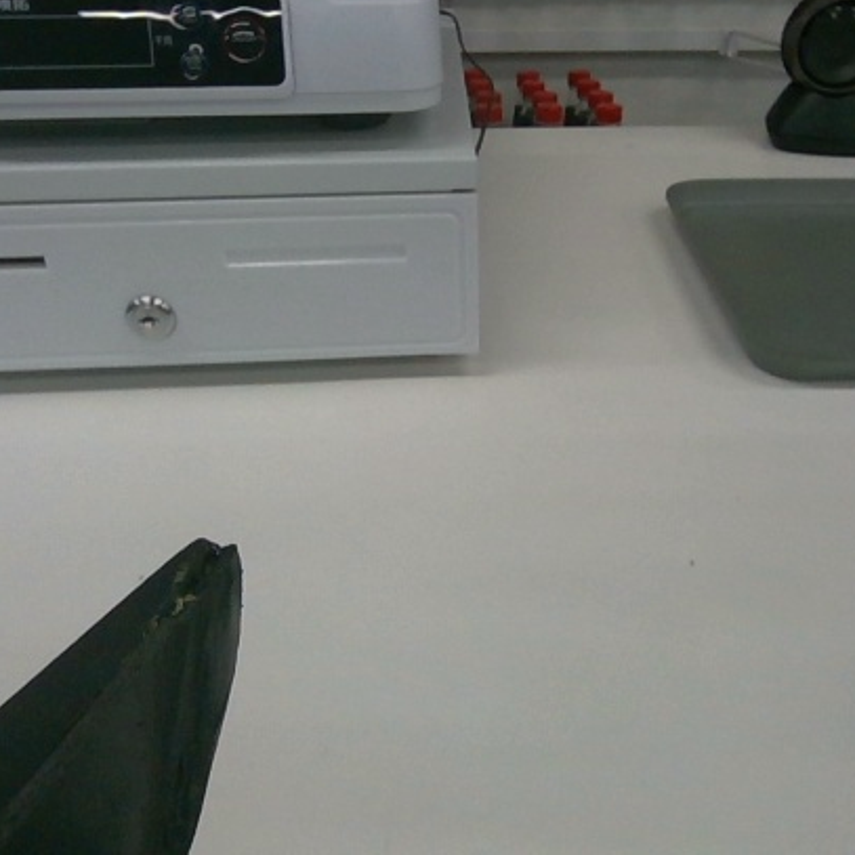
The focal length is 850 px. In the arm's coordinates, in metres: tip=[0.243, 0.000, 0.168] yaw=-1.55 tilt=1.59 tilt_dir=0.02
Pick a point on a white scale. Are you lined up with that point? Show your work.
White scale: pixel (127, 24)
Going straight down, the gripper lands: below the picture
Offset right in the picture ≈ -0.148 m
Offset up in the picture ≈ 0.276 m
Picture right, in the arm's axes = (cos(yaw), sin(yaw)) = (cos(-1.55), sin(-1.55)) = (0.021, -1.000)
Picture up, in the arm's axes = (-sin(yaw), cos(yaw)) = (1.000, 0.021)
Move = offset right · picture right + offset up · picture up = -0.148 · (0.021, -1.000) + 0.276 · (1.000, 0.021) = (0.273, 0.154) m
New position = tip + move = (0.243, 0.000) + (0.273, 0.154) = (0.516, 0.154) m
Distance to move = √(0.273² + 0.154²) = 0.313 m
Lined up (within 0.02 m)? 0.313 ≥ 0.02, so no
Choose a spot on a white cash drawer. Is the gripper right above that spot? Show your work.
White cash drawer: pixel (148, 278)
Going straight down, the gripper lands: below the picture
Offset right in the picture ≈ -0.158 m
Offset up in the picture ≈ 0.270 m
Picture right, in the arm's axes = (cos(yaw), sin(yaw)) = (cos(-1.55), sin(-1.55)) = (0.021, -1.000)
Picture up, in the arm's axes = (-sin(yaw), cos(yaw)) = (1.000, 0.021)
Move = offset right · picture right + offset up · picture up = -0.158 · (0.021, -1.000) + 0.270 · (1.000, 0.021) = (0.267, 0.164) m
New position = tip + move = (0.243, 0.000) + (0.267, 0.164) = (0.510, 0.164) m
Distance to move = √(0.267² + 0.164²) = 0.313 m
Lined up (within 0.02 m)? 0.313 ≥ 0.02, so no
